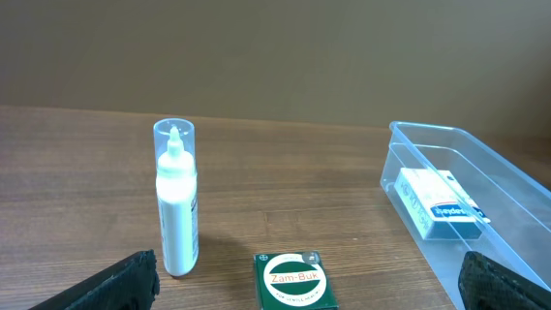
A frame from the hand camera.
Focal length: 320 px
How far is it from the fingertips to the container near [538, 237] (cm)? Answer in a sentence.
The container near [538, 237] lies roughly 36.9 centimetres from the fingertips.

If the end effector should aim straight at the small green Zam-Buk box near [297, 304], what in-plane move is needed (cm)? Answer in a sentence.
Aiming the tool tip at the small green Zam-Buk box without moving forward requires 1.0 centimetres to the left and 15.0 centimetres down.

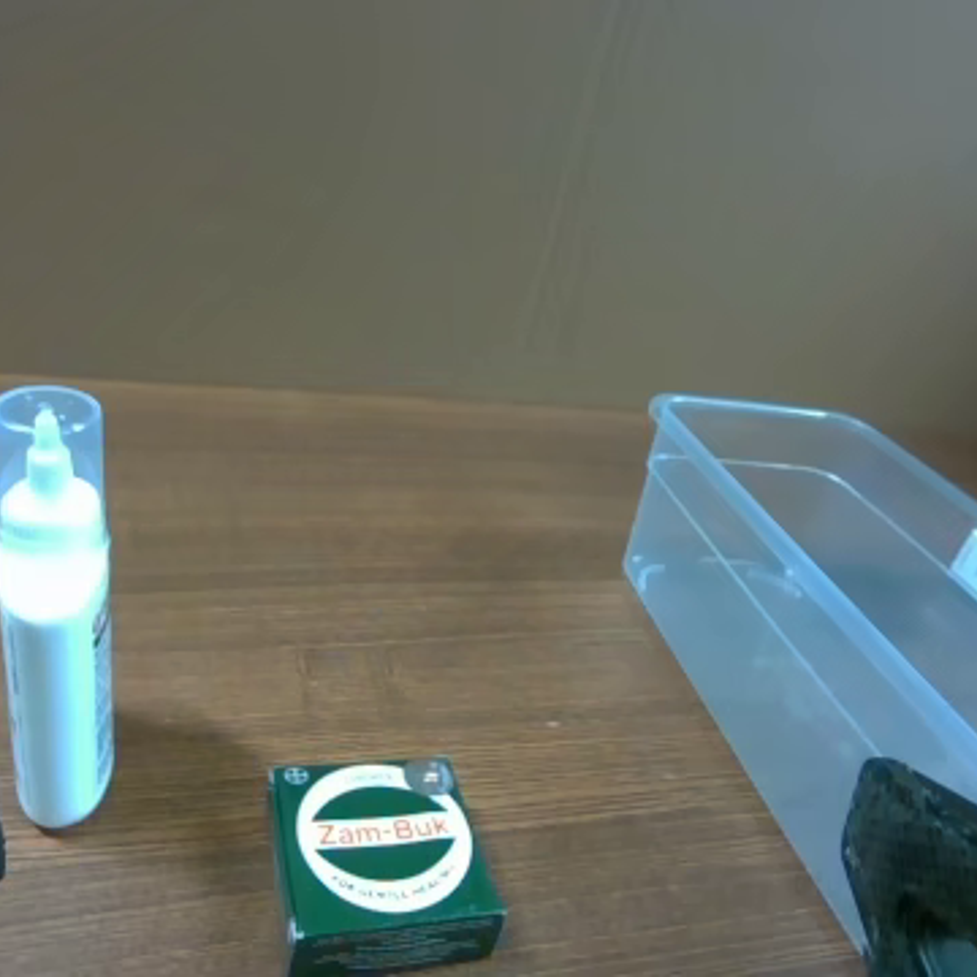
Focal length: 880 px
How far is it from the fingertips to the small green Zam-Buk box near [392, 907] (cm)? Answer in a sentence.
The small green Zam-Buk box lies roughly 18.4 centimetres from the fingertips.

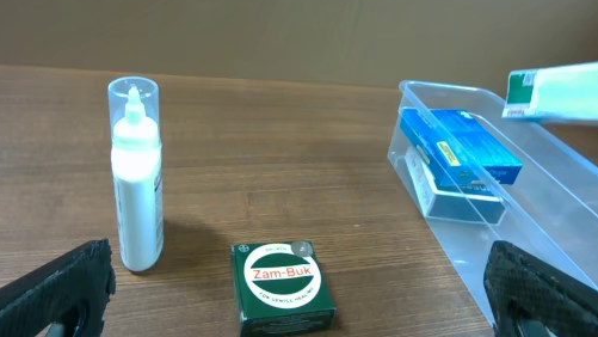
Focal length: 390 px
How far is it from the fingertips to the container near [578, 221] (cm)? Answer in a sentence.
The container near [578, 221] lies roughly 37.3 centimetres from the fingertips.

